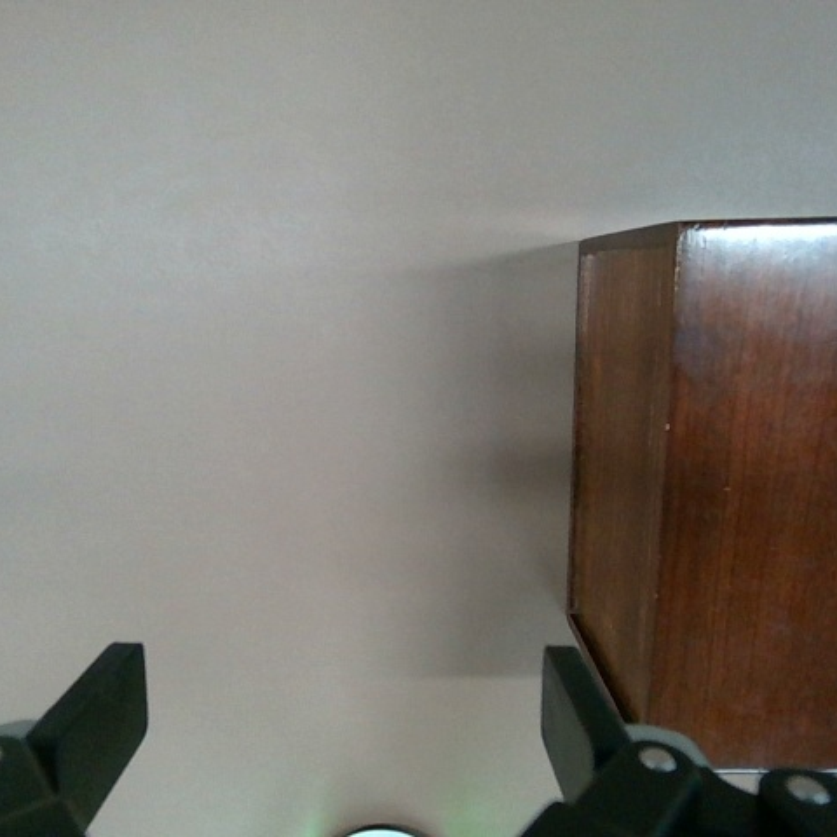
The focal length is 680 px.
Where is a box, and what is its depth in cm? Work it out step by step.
Location: (764, 490)
Edge pixels: (752, 220), (752, 764)
Size in the image = 764 − 220 = 544 px
True size ≈ 33.6 cm
Depth = focal length × true size / size in the image = 680 × 33.6 / 544 = 42.0 cm
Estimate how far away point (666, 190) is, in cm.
55.8
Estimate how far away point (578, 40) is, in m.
0.536
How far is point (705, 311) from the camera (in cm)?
37.0
